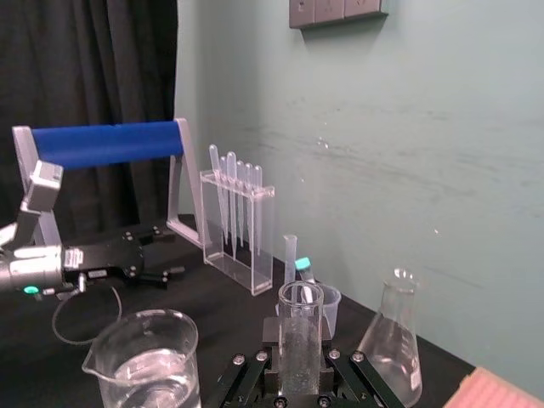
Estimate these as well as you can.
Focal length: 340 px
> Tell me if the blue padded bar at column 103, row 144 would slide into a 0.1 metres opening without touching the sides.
Yes
